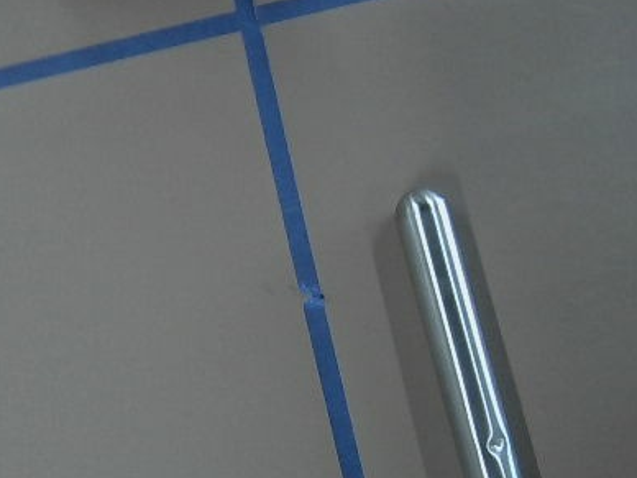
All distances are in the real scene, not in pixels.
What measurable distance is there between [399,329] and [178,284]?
0.107 m

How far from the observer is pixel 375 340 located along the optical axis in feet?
1.191

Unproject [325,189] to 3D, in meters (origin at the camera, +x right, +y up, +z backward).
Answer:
(0.003, 0.023, -0.368)

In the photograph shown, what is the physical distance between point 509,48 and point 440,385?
16.2 cm

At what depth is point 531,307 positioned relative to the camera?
36.9cm

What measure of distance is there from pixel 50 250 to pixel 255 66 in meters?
0.132

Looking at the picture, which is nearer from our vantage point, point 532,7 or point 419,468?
point 419,468

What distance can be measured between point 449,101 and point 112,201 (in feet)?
0.548

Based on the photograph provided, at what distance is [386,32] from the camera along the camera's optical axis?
0.377 m

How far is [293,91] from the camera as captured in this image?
1.219 ft

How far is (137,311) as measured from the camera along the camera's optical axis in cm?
35.7

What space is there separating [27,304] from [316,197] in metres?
0.147

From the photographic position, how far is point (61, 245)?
358mm

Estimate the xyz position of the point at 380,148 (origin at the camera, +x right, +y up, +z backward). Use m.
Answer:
(0.029, 0.043, -0.372)

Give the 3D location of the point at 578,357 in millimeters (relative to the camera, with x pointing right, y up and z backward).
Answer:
(122, -56, -369)

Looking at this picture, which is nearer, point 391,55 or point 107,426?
point 107,426

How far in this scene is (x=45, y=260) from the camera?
35.6 centimetres

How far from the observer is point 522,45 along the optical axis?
1.248 feet

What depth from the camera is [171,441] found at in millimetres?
352

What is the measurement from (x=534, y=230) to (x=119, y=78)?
210 millimetres
